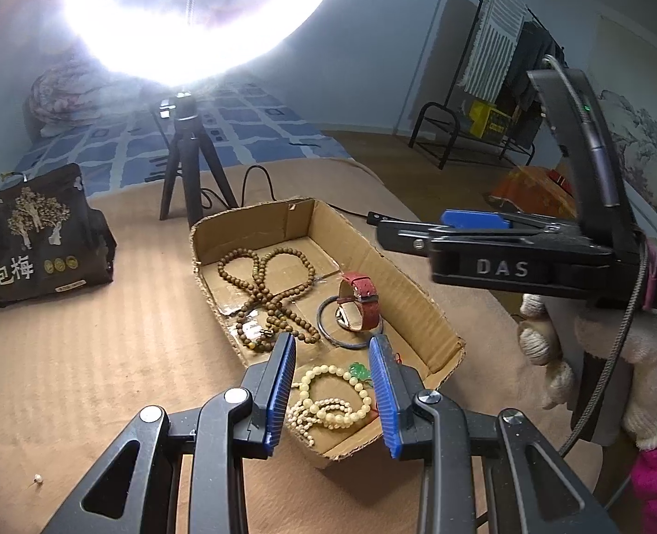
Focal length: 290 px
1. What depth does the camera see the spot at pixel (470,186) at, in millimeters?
1592
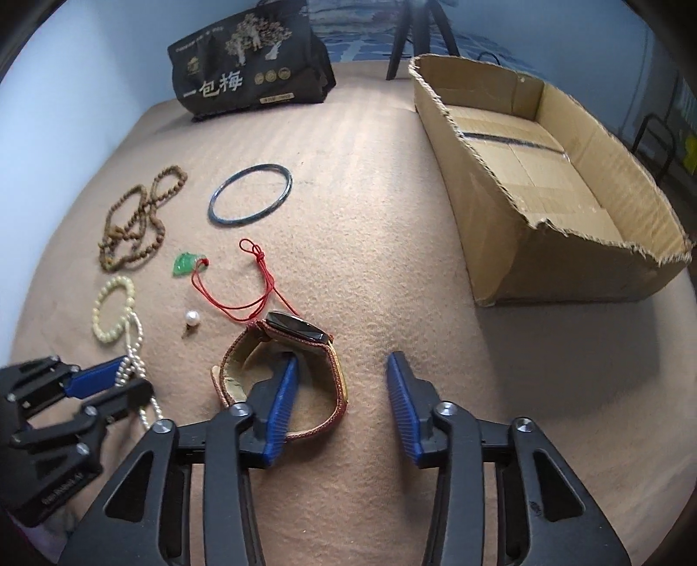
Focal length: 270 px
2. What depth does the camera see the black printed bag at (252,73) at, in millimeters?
244
